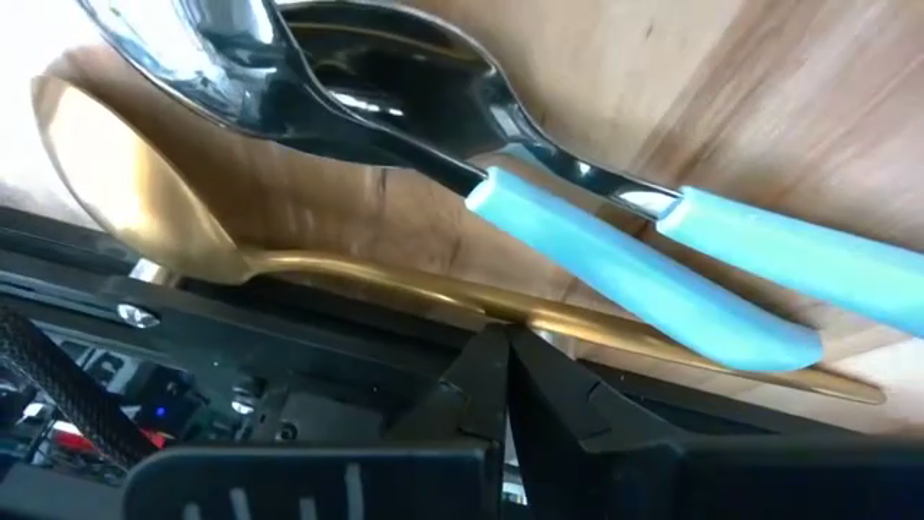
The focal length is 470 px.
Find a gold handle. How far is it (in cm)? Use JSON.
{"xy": [598, 327], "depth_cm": 11.0}
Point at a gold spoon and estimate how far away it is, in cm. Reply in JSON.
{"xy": [126, 185], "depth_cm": 9.7}
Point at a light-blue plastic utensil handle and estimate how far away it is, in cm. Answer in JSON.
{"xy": [742, 337], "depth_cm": 9.7}
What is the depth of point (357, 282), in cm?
12.4
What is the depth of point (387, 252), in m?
0.11
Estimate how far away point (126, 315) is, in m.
0.12
